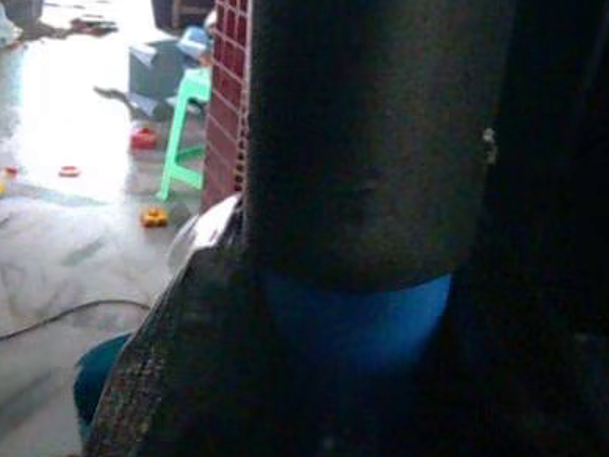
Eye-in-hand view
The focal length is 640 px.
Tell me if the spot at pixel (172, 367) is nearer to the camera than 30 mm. no
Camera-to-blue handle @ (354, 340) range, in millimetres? Close to 66 mm.
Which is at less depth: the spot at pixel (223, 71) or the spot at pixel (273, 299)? The spot at pixel (273, 299) is nearer.
